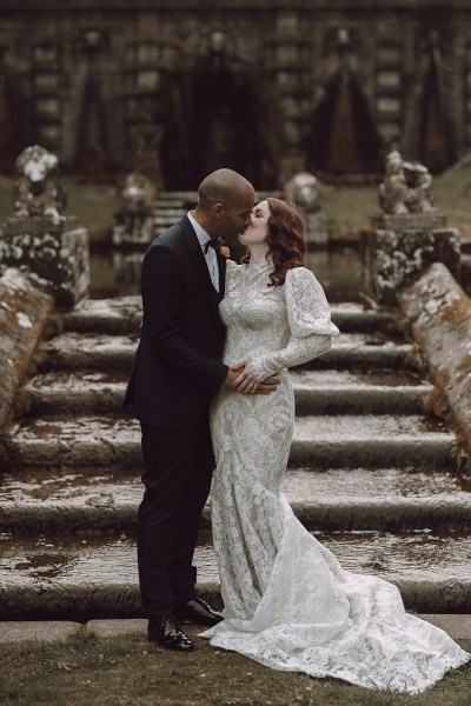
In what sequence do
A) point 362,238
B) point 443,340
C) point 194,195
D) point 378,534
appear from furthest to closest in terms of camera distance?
point 194,195, point 362,238, point 443,340, point 378,534

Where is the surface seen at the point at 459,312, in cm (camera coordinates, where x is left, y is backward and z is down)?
(-163, -794, -30)

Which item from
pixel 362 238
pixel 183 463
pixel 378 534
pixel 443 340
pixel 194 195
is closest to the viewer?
pixel 183 463

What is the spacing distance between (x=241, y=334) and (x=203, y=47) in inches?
725

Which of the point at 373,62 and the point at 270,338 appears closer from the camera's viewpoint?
the point at 270,338

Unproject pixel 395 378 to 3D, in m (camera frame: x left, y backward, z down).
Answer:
(-1.13, -7.71, 0.18)

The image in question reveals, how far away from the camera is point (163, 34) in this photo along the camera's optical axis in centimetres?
2248

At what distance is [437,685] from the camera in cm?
422

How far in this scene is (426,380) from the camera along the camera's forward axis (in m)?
7.61

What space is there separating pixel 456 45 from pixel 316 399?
17815 mm

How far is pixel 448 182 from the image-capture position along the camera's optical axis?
1991 cm

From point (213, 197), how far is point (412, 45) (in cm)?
1967

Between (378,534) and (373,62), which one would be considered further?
(373,62)

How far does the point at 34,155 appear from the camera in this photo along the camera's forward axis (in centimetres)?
919

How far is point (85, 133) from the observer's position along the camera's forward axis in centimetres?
2295

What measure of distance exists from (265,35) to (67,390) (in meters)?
16.9

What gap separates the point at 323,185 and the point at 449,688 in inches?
734

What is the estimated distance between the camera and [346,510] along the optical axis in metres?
5.88

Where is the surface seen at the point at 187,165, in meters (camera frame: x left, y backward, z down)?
(1.04, -23.83, -4.10)

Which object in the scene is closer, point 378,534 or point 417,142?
point 378,534

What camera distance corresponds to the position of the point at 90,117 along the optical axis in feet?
75.1

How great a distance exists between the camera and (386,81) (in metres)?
23.2

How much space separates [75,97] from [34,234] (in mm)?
15021
